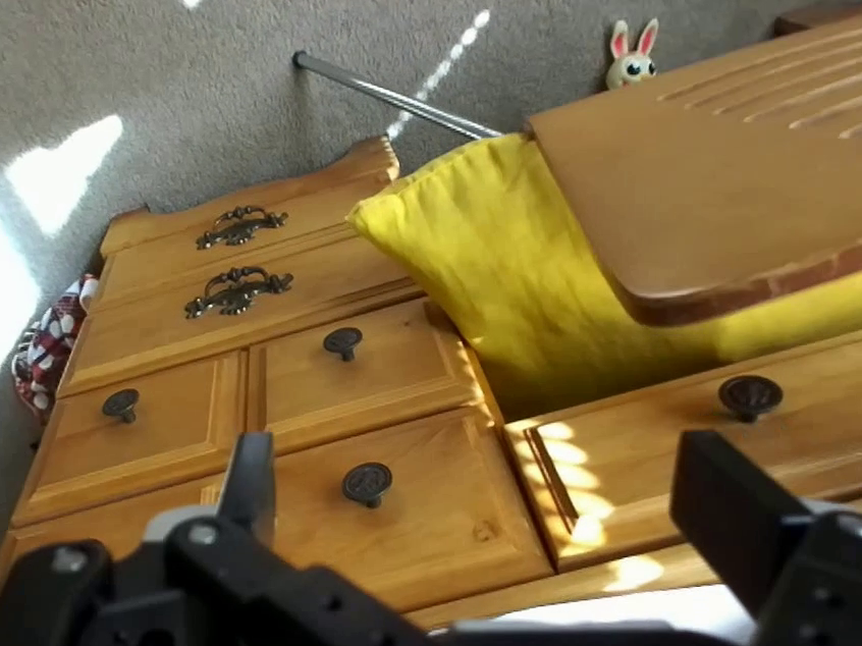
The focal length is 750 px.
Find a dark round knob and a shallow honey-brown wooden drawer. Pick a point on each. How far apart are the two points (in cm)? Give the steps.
Dark round knob: at (748, 392), depth ≈ 42.9 cm
Shallow honey-brown wooden drawer: at (114, 453), depth ≈ 57.3 cm
Difference across the image ≈ 41.0 cm
Depth difference = 57.3 - 42.9 = 14.4 cm
Distance = √(difference across the image² + depth difference²) = √(41.0² + 14.4²) = 43.5 cm
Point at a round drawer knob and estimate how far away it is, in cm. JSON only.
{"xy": [368, 482], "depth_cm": 45.2}
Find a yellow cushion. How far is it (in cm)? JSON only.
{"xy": [472, 219], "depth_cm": 53.3}
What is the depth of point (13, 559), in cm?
51.4
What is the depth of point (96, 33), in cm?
87.5
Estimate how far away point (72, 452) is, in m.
0.59
